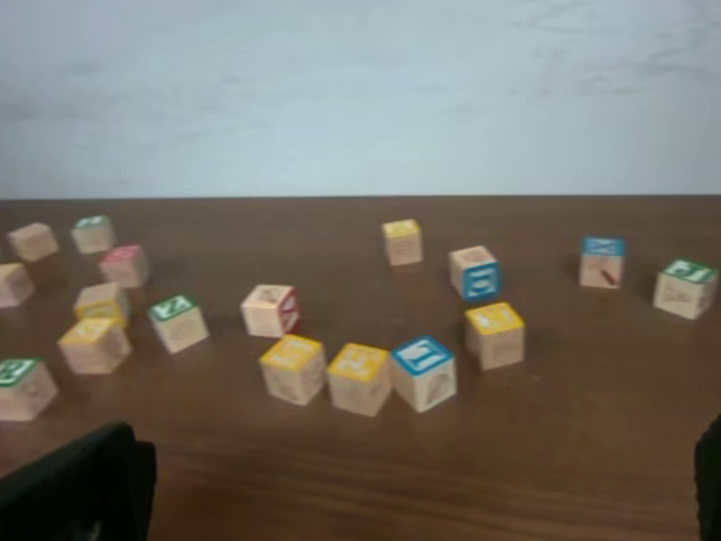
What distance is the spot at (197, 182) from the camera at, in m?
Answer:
0.721
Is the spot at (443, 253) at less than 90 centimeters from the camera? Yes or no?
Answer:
yes
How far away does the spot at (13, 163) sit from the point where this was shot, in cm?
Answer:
78.3
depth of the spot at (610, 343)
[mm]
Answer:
367
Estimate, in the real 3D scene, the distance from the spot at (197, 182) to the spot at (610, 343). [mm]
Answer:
555
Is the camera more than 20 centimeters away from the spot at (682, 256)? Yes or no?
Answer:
yes
